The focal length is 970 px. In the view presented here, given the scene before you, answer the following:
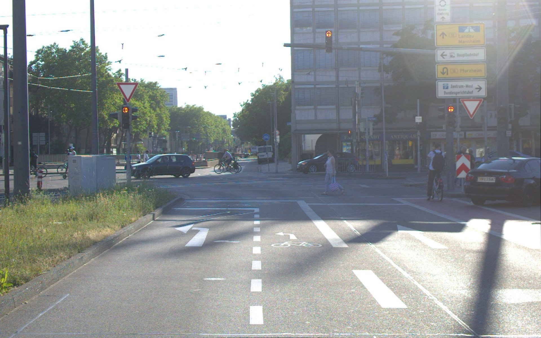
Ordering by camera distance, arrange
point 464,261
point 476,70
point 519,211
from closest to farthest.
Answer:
point 464,261, point 519,211, point 476,70

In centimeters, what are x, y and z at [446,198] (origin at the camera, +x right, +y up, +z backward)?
(561, -103, -3051)

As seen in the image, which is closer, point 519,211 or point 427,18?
point 519,211

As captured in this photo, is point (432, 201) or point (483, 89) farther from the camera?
point (483, 89)

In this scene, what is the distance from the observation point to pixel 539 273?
40.4ft

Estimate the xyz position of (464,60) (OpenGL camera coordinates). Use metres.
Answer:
(7.27, 3.86, -35.88)

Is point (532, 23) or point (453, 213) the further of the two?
point (532, 23)

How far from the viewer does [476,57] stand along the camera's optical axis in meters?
35.9

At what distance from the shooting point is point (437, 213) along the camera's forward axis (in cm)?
2361

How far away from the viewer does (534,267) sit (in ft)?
43.3

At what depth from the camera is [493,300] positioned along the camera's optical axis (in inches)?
400

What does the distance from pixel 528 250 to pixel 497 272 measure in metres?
3.20

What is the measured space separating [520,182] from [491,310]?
17484mm

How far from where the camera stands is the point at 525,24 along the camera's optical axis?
76.8m

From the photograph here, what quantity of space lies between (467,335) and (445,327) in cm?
39

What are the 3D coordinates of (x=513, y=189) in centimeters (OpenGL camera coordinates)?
(664, -65, -2614)

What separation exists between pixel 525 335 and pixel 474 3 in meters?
71.8

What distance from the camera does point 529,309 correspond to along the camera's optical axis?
948 centimetres

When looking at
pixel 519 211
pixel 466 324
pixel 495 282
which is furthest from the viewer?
pixel 519 211

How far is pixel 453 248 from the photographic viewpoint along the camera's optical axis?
50.8 ft

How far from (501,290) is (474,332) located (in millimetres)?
2665

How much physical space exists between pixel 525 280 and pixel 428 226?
315 inches

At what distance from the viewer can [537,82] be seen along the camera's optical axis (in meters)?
71.7
